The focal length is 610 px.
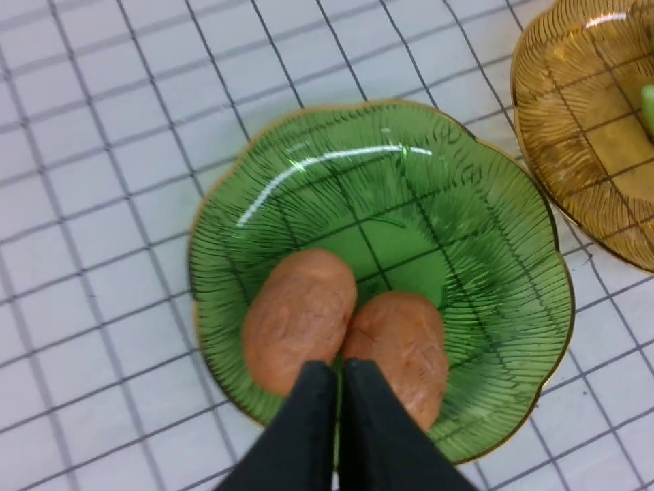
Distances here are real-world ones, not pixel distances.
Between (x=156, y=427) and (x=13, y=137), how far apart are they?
22.8cm

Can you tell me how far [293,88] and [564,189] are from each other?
216 mm

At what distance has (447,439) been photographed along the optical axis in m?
0.387

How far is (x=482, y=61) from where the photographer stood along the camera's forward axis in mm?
488

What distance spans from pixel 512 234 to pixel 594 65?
0.169m

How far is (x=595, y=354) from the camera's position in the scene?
0.429m

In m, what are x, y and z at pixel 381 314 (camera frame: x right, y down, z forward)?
(0.033, 0.042, 0.372)

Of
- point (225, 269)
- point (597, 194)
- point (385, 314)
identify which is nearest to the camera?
point (385, 314)

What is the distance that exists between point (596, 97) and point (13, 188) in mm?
439

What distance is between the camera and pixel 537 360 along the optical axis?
1.301 feet

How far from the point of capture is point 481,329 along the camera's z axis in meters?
0.426

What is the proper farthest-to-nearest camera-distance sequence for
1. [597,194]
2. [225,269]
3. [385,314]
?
1. [597,194]
2. [225,269]
3. [385,314]

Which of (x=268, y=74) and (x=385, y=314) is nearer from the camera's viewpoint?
(x=385, y=314)

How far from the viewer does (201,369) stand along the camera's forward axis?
1.333ft

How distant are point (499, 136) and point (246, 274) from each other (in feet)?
0.721

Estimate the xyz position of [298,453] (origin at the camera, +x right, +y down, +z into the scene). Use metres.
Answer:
(-0.004, 0.028, 0.081)

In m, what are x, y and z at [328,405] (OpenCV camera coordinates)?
(0.000, 0.025, 0.095)

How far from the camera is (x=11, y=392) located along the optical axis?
39.3cm

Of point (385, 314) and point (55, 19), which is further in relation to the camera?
point (55, 19)

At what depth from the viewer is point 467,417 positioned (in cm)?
39.8

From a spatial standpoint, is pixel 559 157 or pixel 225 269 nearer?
pixel 225 269

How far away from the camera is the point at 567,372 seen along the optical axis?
424mm
